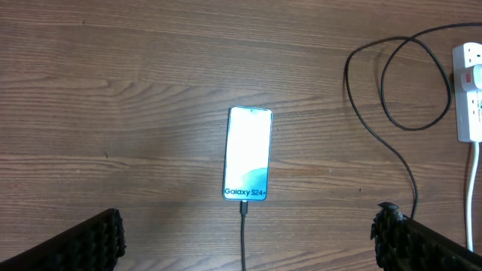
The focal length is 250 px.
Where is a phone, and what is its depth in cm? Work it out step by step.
Location: (248, 142)
Endpoints: (244, 199), (251, 108)
Size in the image = sqrt((251 - 244)^2 + (199 - 108)^2) = 91 px
Real size: about 15.6 cm
Distance = focal length * real size / size in the image = 250 * 15.6 / 91 = 42.9 cm
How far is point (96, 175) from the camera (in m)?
0.377
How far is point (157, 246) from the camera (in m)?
0.388
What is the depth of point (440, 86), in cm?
51.6
